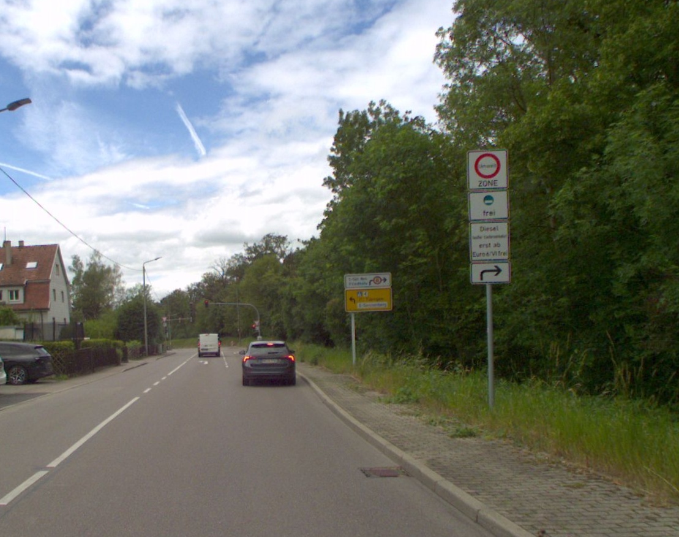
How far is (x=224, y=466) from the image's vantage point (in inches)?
279

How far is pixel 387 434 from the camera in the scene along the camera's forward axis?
914 centimetres

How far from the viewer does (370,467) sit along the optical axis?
7.41 m

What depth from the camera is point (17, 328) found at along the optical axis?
40.5 metres

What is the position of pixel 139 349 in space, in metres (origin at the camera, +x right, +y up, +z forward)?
(-16.94, -6.66, 47.65)

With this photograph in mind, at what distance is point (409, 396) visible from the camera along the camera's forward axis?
1305 centimetres

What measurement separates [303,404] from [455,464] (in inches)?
290

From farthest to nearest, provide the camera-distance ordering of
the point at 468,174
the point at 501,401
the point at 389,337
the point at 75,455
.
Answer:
the point at 389,337, the point at 468,174, the point at 501,401, the point at 75,455

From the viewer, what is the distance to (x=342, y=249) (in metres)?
26.7

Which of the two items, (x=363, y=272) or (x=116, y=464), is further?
(x=363, y=272)

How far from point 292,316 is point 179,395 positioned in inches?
1876

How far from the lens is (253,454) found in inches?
312

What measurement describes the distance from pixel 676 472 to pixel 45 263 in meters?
61.5

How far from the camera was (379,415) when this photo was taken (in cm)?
1138

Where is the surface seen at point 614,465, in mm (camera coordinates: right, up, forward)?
(2476, -1877, 6385)

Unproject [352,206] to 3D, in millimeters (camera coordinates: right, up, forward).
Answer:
(195, 2457, 25695)

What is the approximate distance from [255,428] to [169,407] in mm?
3850

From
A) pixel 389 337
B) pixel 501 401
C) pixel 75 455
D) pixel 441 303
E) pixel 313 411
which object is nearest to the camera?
pixel 75 455

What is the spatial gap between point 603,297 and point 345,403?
8446 millimetres

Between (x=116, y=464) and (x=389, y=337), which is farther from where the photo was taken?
(x=389, y=337)

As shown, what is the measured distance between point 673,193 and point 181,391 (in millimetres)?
12730

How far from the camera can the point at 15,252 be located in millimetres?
58320
